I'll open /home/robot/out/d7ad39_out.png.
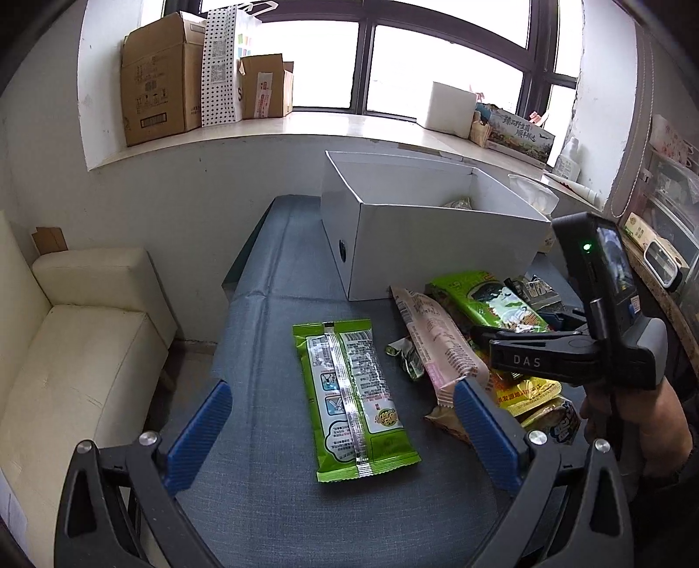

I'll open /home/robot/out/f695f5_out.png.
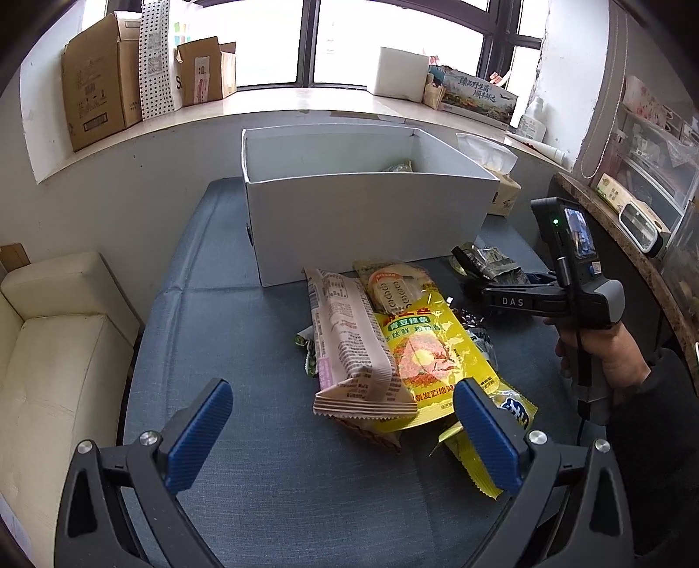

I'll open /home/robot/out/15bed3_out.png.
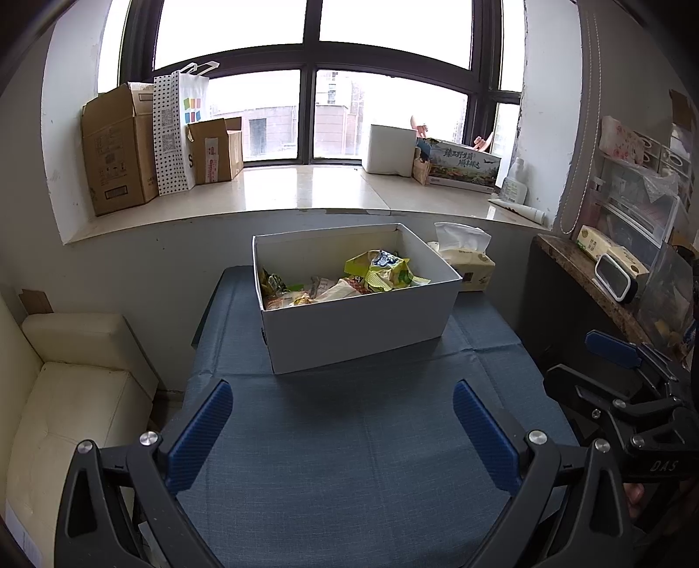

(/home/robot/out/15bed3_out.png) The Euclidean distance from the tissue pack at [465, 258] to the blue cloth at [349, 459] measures 43.5 centimetres.
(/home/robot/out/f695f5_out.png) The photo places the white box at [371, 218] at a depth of 25.2 centimetres.
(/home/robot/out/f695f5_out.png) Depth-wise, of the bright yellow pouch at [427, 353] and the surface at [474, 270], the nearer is the bright yellow pouch at [427, 353].
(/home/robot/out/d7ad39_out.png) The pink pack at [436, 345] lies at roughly 19.9 centimetres from the camera.
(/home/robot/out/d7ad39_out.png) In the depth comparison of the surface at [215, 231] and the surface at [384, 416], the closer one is the surface at [384, 416].
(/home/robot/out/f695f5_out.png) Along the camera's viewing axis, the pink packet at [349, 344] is 16.2 centimetres out.
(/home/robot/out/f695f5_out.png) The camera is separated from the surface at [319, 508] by 14.9 centimetres.
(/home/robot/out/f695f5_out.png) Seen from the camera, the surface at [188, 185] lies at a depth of 43.7 centimetres.
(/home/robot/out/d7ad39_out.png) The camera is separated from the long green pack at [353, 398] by 20.6 centimetres.
